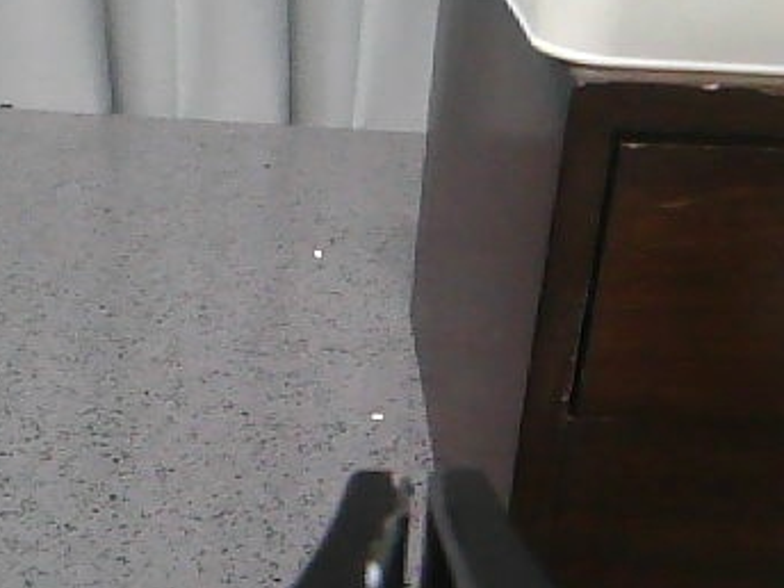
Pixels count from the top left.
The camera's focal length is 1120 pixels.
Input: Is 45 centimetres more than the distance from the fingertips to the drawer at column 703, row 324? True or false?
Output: true
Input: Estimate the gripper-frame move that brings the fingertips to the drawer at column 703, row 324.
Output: right 7.4 centimetres, down 5.1 centimetres, forward 16.2 centimetres
